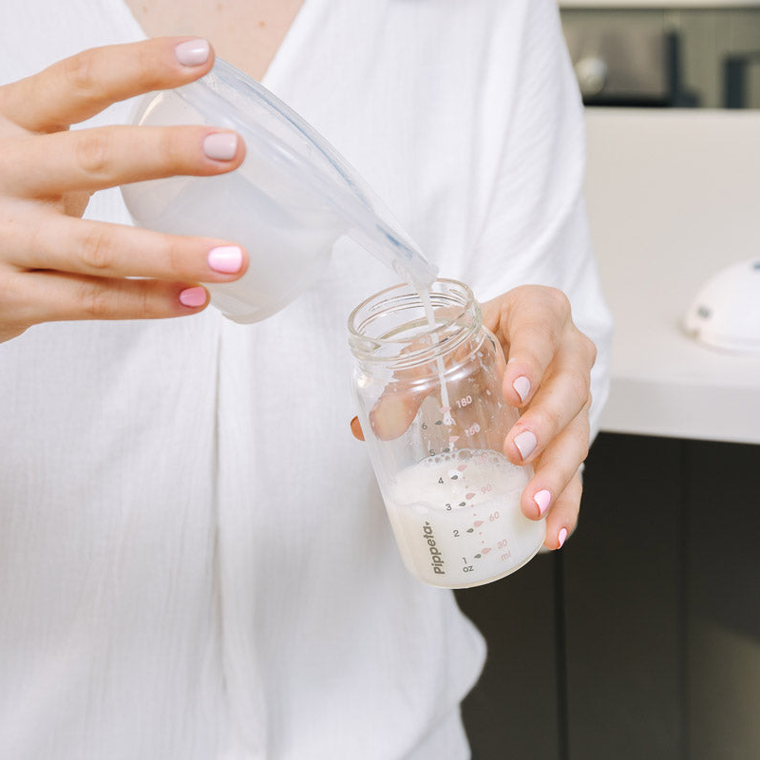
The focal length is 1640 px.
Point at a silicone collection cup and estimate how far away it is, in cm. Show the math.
Location: (266, 196)
Edges: (139, 103), (426, 283)
Size in pixels = √((426 - 139)² + (283 - 103)²) = 339 px
Actual size ≈ 10.6 cm
Depth = focal length × actual size / size in pixels = 1640 × 10.6 / 339 = 51.3 cm
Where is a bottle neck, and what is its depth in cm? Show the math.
Location: (413, 324)
Edges: (348, 340), (478, 308)
Size in pixels = √((478 - 348)² + (340 - 308)²) = 134 px
Actual size ≈ 4.7 cm
Depth = focal length × actual size / size in pixels = 1640 × 4.7 / 134 = 57.5 cm
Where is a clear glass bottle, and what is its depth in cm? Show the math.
Location: (442, 434)
Edges: (403, 284), (478, 584)
Size in pixels = √((478 - 403)² + (584 - 284)²) = 309 px
Actual size ≈ 11.1 cm
Depth = focal length × actual size / size in pixels = 1640 × 11.1 / 309 = 58.9 cm
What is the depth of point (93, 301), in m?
0.482
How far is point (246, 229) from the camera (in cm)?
51.0
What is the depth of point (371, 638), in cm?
70.4
